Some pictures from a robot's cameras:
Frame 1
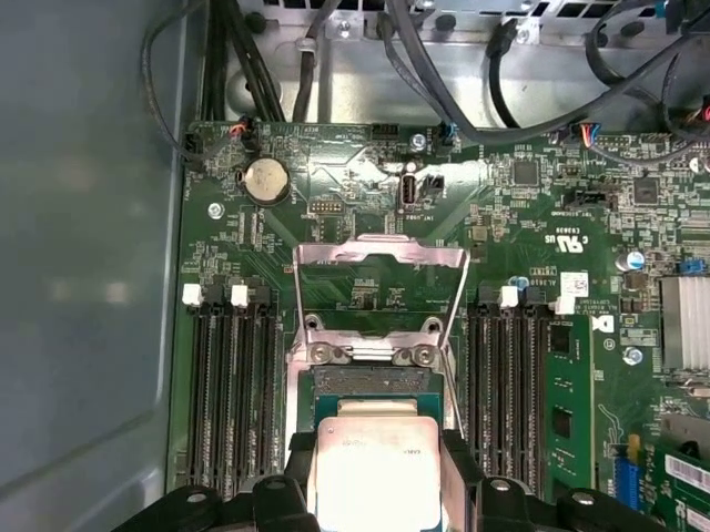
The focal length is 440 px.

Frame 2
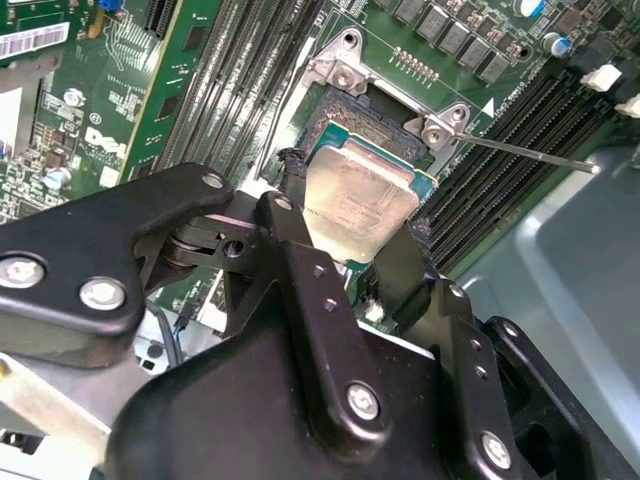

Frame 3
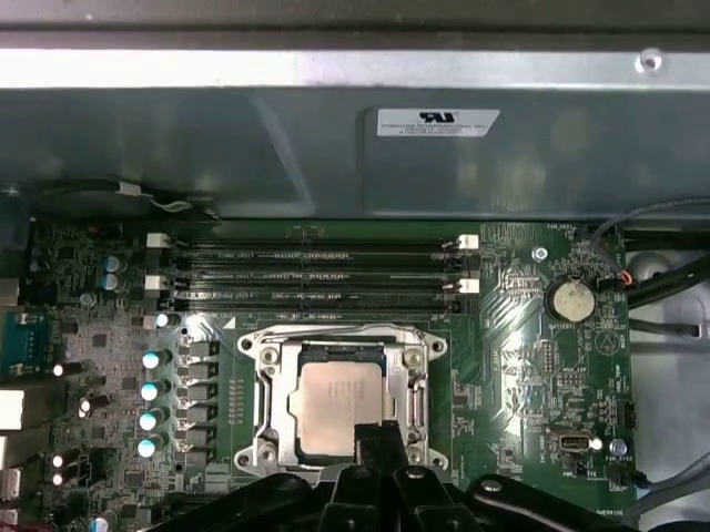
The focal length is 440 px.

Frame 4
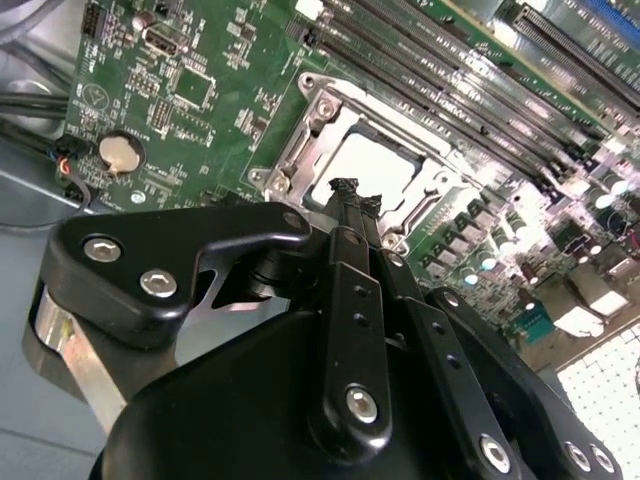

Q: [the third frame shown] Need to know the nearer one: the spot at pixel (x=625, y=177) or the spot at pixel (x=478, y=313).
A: It's the spot at pixel (x=625, y=177).
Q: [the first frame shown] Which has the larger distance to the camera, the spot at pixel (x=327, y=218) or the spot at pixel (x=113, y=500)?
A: I think the spot at pixel (x=327, y=218).
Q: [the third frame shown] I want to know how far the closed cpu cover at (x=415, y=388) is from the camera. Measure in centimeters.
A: Estimated at 20.9 centimetres.
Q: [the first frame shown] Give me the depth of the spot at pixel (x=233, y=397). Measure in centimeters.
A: 19.6 centimetres or so.
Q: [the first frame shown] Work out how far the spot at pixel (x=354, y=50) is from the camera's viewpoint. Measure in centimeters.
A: That's 22.9 centimetres.
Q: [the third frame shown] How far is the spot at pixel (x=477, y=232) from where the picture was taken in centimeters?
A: It's about 22.2 centimetres away.
